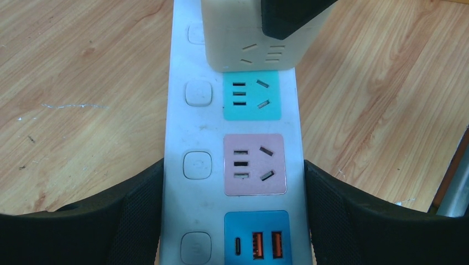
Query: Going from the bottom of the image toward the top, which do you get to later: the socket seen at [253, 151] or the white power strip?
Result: the socket
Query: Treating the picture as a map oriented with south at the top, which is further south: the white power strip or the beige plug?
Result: the beige plug
